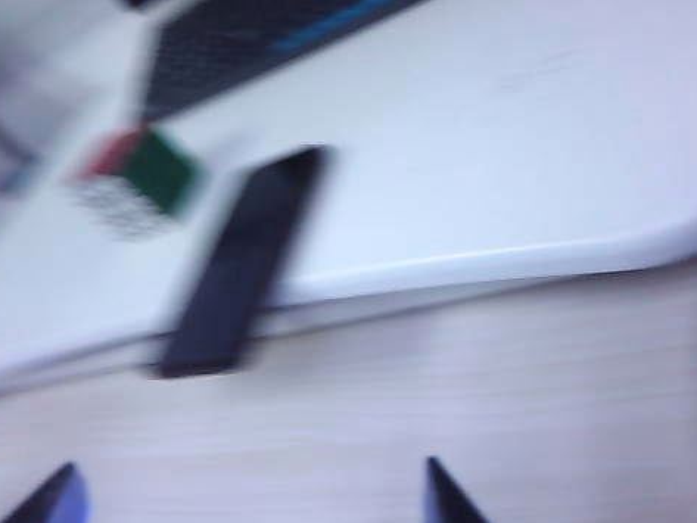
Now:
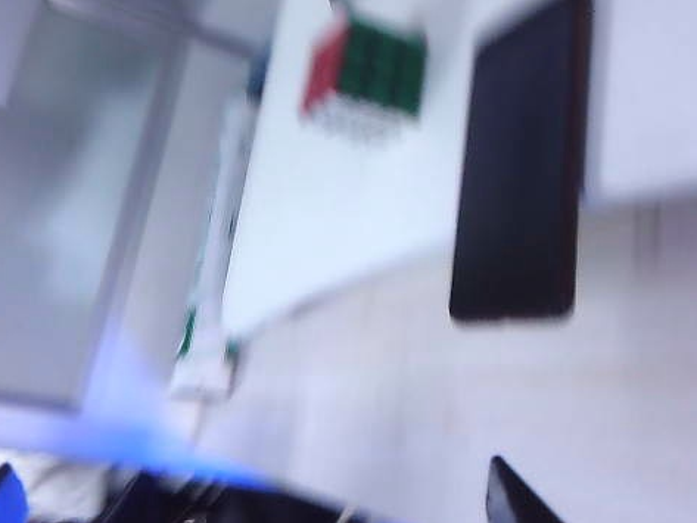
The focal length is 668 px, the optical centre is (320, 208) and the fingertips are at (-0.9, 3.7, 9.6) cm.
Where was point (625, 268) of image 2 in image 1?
[309, 368]
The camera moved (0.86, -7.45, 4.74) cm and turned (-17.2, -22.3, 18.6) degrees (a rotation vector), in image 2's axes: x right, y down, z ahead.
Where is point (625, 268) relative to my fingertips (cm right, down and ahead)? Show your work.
In image 1: (309, 368)
Lens distortion: small
Without the rotation = (309, 368) rotated by (17.2, 22.3, -18.6) degrees = (598, 120)
Shift in y = 120 - 268 = -148 px
Pixels from centre = 120 - 208 = -88 px
Depth = (focal length * move down - pixels from centre * move ahead) / shift = (668 * (-7.45) - (-88) * 4.74) / (-148) = (-4976.6 - (-417.12)) / (-148) = -4559.48 / (-148) = 30.8 cm
Right of the camera ~ 13.9 cm
Down from the camera ~ 2.8 cm
Offset = (right, down, depth) - fingertips = (13.9, 2.8, 30.8) - (-0.9, 3.7, 9.6) = (14.8, -0.9, 21.2) cm
Between the fingers? no
